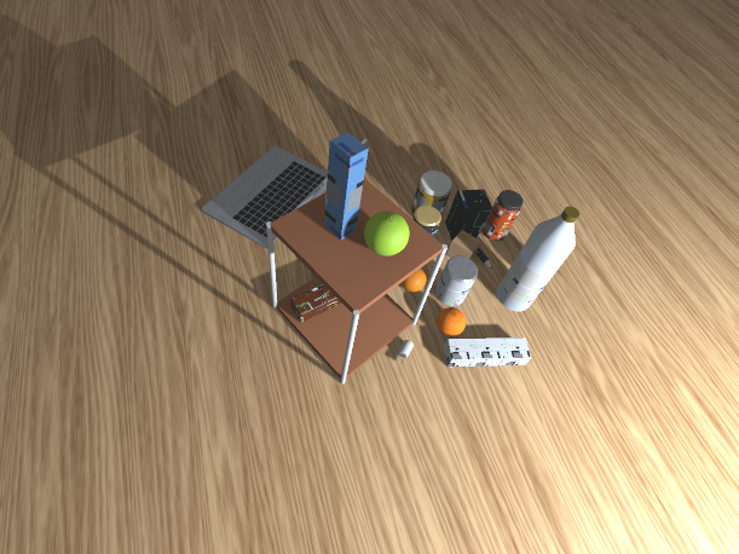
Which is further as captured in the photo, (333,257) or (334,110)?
(334,110)

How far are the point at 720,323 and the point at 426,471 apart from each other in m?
0.871

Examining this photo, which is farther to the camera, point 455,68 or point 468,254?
point 455,68

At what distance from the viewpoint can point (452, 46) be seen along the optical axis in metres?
1.818

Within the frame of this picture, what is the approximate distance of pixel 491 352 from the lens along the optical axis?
104.4 cm

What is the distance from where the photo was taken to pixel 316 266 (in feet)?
2.650

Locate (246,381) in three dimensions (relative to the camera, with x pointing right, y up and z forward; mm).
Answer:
(-252, -213, 980)

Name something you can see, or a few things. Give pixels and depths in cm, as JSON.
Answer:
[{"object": "can", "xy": [456, 281], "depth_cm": 105.9}, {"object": "box", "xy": [344, 184], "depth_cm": 73.8}, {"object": "bottle", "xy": [538, 260], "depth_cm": 100.3}]

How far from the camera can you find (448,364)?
1.049 m

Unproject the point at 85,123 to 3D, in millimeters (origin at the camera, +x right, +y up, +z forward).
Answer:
(-805, 434, 1339)

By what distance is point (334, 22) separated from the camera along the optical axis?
1.813 metres

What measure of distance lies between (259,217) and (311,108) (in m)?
0.492

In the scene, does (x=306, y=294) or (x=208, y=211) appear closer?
(x=306, y=294)

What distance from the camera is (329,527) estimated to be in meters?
0.852

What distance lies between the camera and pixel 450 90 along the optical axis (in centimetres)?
165.2

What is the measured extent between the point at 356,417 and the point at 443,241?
0.525 meters

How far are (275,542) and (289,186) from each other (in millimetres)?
833

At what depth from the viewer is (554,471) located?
0.956 metres
